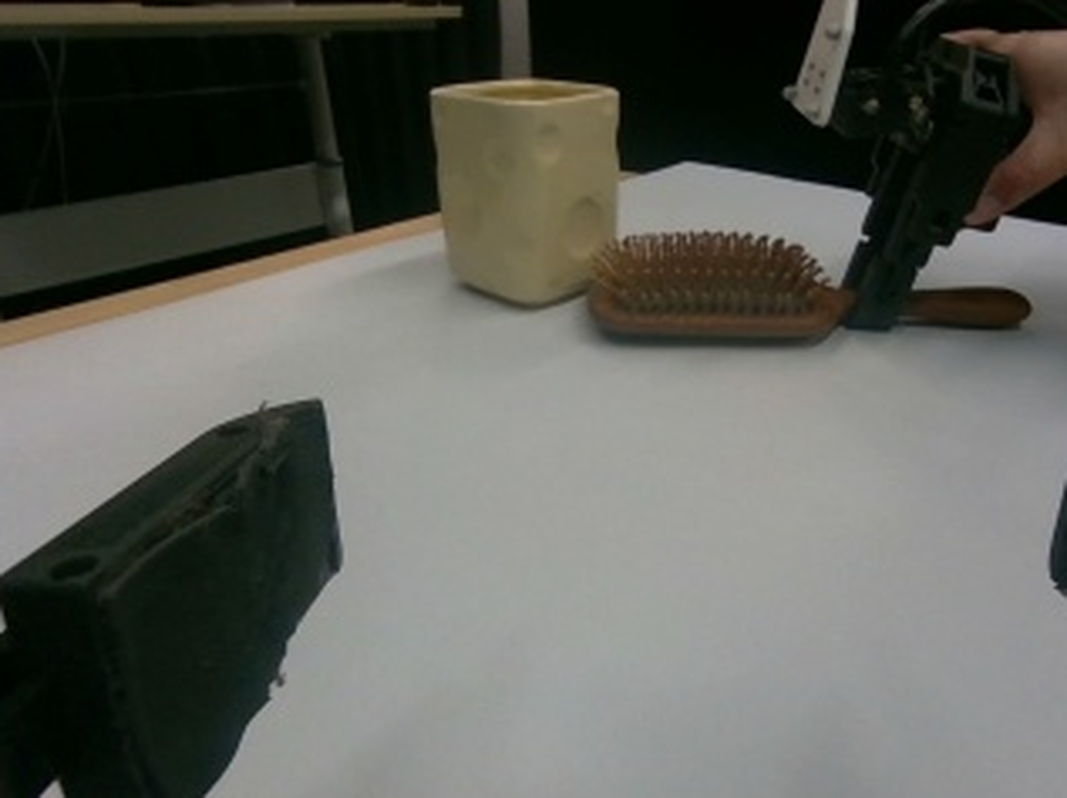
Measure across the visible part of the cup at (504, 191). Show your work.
True size: about 9.7 cm
Edges: (439, 191), (614, 191)
Apparent size = 614 - 439 = 175 px
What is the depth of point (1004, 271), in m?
0.488
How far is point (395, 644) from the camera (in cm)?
19.8
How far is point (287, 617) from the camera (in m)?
0.079
